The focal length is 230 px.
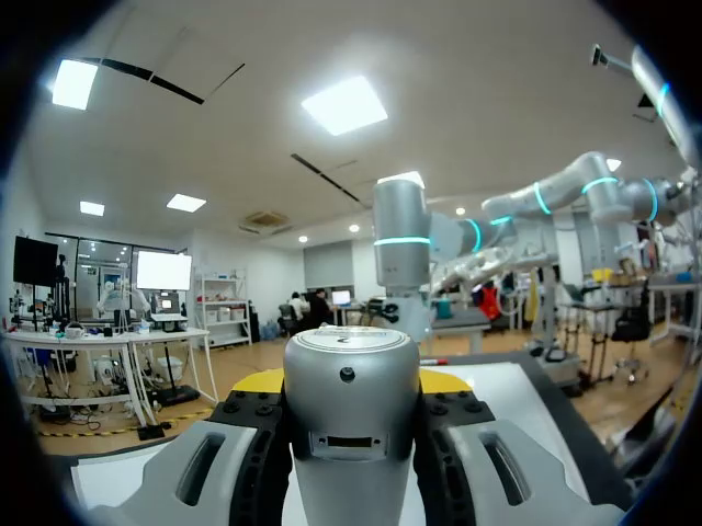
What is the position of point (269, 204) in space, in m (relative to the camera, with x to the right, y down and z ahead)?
(-1.477, -1.130, 3.648)

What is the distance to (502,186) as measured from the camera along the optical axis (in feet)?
10.474

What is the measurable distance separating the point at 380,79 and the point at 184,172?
256.5 centimetres

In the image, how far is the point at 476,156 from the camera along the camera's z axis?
247.3 cm

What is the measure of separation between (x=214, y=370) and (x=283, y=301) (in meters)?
3.102

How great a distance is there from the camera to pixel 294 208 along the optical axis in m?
3.978

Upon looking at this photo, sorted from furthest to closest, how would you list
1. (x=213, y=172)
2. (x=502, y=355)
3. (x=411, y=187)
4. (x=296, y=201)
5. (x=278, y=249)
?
1. (x=278, y=249)
2. (x=296, y=201)
3. (x=213, y=172)
4. (x=502, y=355)
5. (x=411, y=187)

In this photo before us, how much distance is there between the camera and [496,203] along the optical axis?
2.061ft

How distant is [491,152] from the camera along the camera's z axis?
235.0 centimetres

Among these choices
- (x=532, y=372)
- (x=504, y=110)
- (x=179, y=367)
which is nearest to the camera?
(x=532, y=372)

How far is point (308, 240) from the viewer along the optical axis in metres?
5.650

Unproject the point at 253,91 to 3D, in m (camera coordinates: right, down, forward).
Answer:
(-0.858, -1.507, 1.374)

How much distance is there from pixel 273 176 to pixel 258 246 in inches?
113.54

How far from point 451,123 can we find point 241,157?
237.1 cm

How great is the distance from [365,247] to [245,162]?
3.548m

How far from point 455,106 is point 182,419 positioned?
374.9cm

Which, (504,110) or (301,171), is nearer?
(504,110)

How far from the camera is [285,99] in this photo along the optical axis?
1.549 m

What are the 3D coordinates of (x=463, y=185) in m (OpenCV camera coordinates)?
(1.738, -1.382, 3.311)

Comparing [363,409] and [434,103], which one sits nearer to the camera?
[363,409]

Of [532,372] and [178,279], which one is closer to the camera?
[532,372]

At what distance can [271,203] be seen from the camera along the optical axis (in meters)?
3.623

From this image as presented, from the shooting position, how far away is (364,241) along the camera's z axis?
547.5 cm
